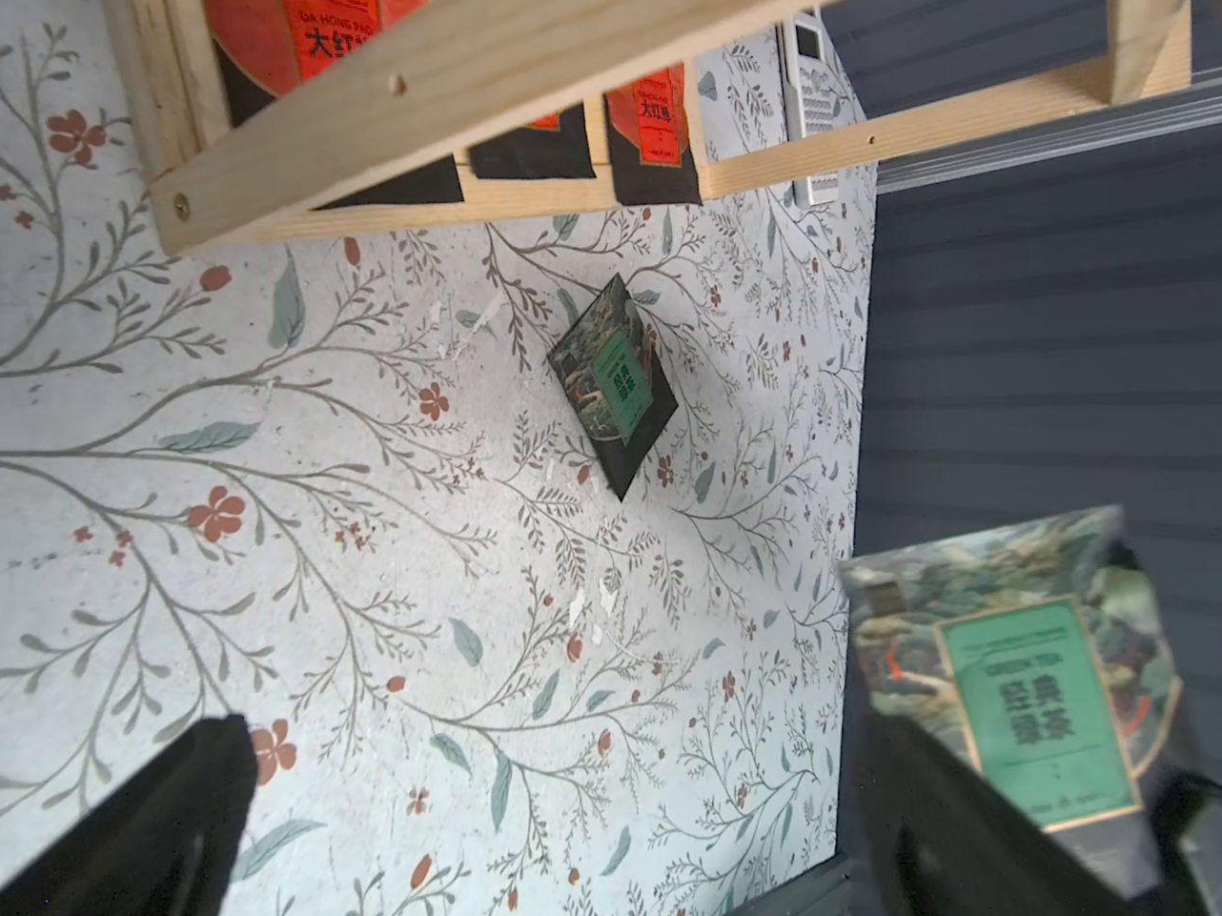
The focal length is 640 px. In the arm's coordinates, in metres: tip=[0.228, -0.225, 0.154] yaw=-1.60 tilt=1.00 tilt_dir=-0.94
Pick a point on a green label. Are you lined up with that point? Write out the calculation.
Green label: at (1032, 692)
Going straight down, the gripper lands at: (171, 598)
Error right in the image ≈ 0.136 m
Error up in the image ≈ -0.020 m
Image right, in the arm's axes = (cos(yaw), sin(yaw)) = (cos(-1.60), sin(-1.60)) = (-0.029, -1.000)
Image up, in the arm's axes = (-sin(yaw), cos(yaw)) = (1.000, -0.029)
Move = error right × image right + error up × image up = 0.136 × (-0.029, -1.000) + (-0.020) × (1.000, -0.029) = (-0.024, -0.135) m
Target = tip + move = (0.228, -0.225) + (-0.024, -0.135) = (0.204, -0.360) m
Distance to move = √((-0.024)² + (-0.135)²) = 0.137 m
Lined up (within 0.02 m)? 0.137 ≥ 0.02, so no
